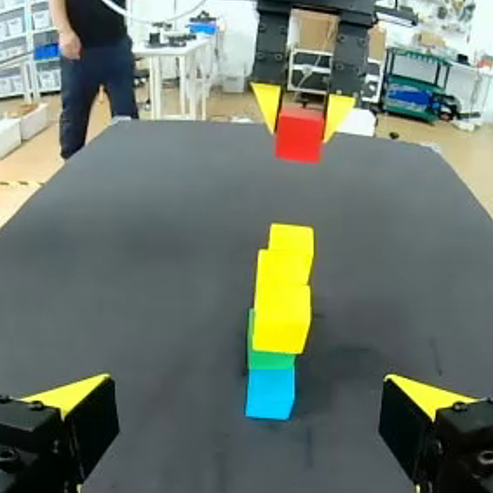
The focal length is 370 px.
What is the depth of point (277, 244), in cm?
25.1
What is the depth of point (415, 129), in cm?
332.5
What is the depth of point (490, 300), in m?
0.344
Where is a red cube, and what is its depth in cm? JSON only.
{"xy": [298, 138], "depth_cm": 24.3}
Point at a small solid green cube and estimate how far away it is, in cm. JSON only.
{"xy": [256, 359], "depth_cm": 23.4}
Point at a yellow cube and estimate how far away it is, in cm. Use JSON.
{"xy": [283, 307], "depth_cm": 20.4}
